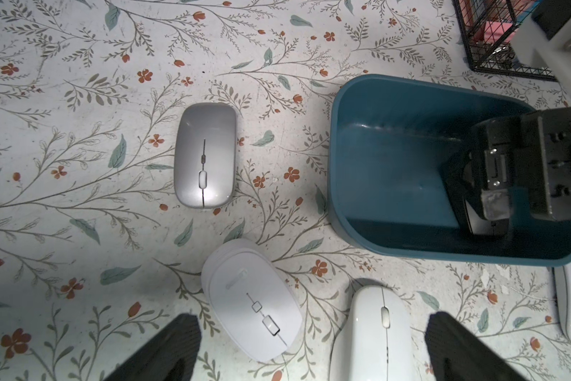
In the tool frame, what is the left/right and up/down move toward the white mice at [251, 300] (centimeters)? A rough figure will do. Shift 5 centimeters to the left and 8 centimeters down.
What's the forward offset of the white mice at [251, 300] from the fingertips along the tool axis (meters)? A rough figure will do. Approximately 0.07 meters.
